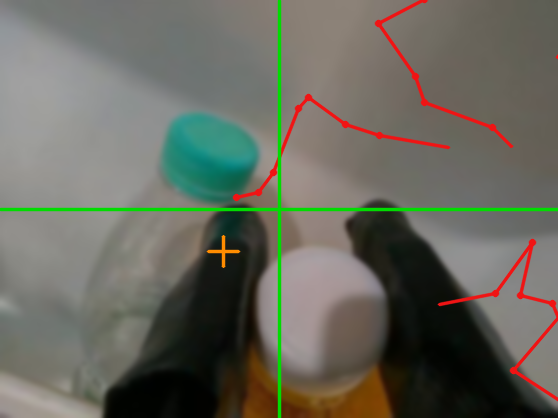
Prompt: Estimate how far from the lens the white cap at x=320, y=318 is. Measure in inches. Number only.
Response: 2.6

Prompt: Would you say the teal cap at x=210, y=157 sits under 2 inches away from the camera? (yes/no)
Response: no

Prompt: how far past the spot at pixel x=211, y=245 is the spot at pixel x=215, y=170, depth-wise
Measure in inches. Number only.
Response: 1.0

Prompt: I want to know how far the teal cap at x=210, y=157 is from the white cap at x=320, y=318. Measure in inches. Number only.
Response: 2.2

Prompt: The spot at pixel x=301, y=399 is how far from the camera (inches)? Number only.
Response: 3.1

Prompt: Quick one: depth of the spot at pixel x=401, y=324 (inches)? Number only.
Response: 2.6

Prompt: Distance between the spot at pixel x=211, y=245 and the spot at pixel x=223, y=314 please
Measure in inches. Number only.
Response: 0.7

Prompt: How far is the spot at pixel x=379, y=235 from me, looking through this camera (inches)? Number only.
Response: 3.3

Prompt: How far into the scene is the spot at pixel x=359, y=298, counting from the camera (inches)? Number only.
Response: 2.8

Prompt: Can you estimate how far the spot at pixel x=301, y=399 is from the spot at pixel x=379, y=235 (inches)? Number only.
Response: 1.6

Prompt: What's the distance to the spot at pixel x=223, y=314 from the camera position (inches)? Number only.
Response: 2.5

